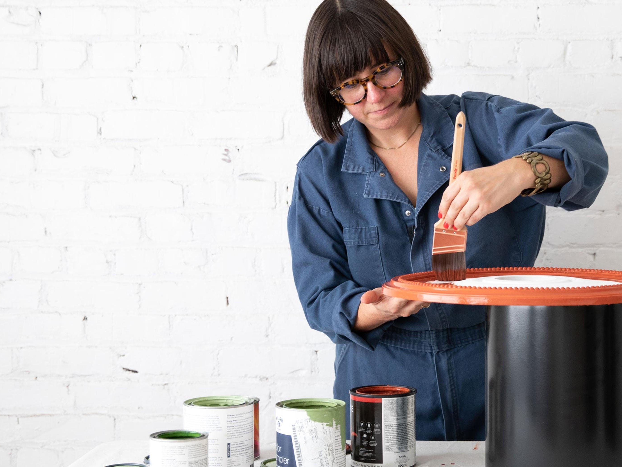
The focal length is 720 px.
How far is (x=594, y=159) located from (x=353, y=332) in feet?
1.74

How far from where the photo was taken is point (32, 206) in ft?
6.41

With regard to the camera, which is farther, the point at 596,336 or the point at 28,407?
the point at 28,407

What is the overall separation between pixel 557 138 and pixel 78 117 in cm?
128

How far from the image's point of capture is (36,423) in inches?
78.0

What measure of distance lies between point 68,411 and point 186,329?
0.40 meters

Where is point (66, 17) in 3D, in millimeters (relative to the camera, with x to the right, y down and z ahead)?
(-646, -569, 1930)

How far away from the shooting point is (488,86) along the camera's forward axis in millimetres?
1826

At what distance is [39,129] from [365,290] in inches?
42.1

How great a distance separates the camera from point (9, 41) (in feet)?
6.37

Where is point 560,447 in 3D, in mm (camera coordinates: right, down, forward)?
(337, 289, 957)

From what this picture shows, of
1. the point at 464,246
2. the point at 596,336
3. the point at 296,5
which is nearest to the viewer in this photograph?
the point at 596,336

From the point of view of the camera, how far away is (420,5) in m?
1.84

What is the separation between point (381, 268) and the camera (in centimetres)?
147

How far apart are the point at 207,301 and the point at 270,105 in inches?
21.5

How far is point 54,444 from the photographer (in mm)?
1978

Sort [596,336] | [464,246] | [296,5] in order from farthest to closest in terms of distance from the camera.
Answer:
[296,5], [464,246], [596,336]

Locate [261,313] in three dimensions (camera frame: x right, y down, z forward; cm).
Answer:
(-13, 21, 192)

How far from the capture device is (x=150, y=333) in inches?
76.6

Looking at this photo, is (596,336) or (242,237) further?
(242,237)

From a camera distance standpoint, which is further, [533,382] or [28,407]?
[28,407]

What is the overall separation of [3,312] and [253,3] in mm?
1062

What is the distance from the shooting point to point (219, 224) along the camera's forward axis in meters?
1.92
